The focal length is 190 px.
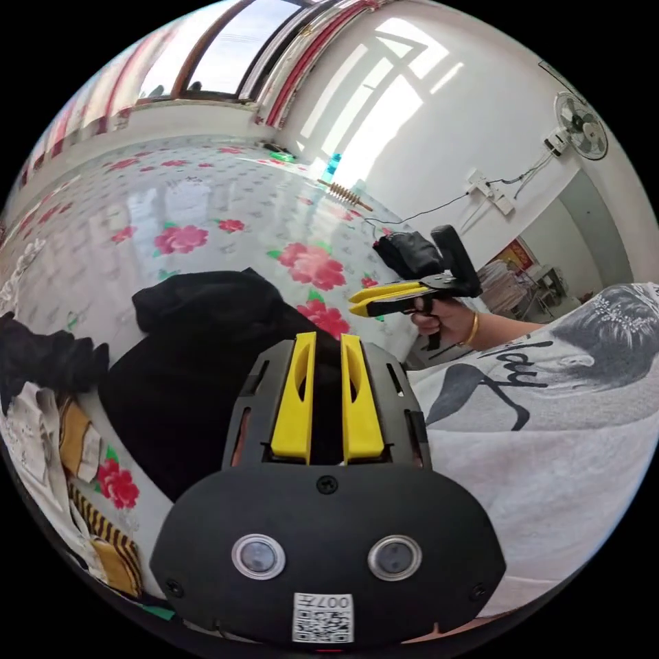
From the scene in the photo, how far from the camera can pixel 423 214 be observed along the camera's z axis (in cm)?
112.6

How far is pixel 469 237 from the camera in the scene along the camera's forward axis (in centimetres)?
102.6

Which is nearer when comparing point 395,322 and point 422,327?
point 422,327

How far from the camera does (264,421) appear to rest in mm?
68

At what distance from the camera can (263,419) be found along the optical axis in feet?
0.23

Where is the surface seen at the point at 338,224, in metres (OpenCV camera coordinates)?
(0.022, -0.484, 0.761)

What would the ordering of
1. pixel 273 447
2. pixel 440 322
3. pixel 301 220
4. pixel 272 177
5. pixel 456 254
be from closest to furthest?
1. pixel 273 447
2. pixel 456 254
3. pixel 440 322
4. pixel 301 220
5. pixel 272 177

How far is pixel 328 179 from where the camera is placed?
1051 mm

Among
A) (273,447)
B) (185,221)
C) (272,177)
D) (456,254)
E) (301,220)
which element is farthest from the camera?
(272,177)

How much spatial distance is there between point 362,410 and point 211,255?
1.587 ft

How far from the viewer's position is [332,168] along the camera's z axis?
1024 mm

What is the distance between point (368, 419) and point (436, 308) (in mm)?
247

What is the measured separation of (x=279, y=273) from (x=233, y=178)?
27.11 inches

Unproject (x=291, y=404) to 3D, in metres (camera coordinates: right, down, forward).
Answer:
(-0.017, 0.028, 0.075)

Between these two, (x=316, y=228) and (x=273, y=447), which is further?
(x=316, y=228)

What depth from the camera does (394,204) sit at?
119.1 cm

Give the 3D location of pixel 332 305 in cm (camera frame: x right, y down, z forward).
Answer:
(-0.1, -7.4, 47.2)

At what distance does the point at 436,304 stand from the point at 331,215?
30.14 inches

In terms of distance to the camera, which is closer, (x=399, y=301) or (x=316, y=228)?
(x=399, y=301)

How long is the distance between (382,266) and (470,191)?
1001mm

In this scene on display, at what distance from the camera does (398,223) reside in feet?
3.74

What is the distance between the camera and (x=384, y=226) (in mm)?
1042

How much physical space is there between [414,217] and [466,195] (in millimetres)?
411
